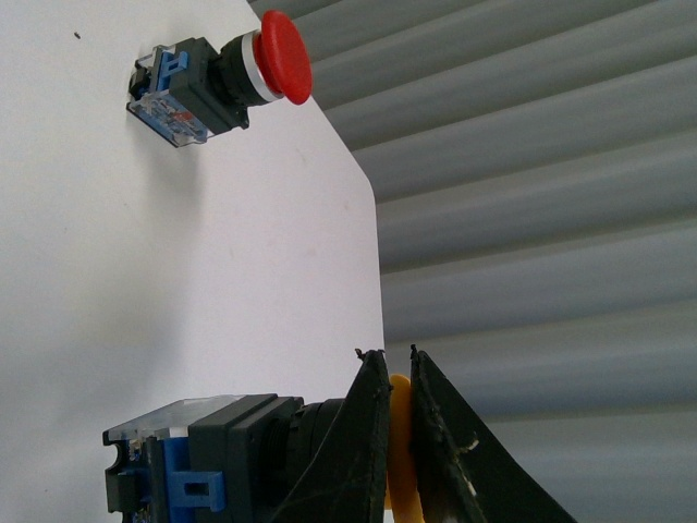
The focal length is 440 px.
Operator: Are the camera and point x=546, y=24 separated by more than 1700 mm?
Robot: no
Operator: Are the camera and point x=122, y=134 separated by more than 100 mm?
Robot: yes
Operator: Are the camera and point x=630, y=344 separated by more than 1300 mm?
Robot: no
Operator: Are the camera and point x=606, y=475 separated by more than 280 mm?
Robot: yes
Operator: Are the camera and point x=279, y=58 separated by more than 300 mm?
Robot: no
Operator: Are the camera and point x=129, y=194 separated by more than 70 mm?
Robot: yes
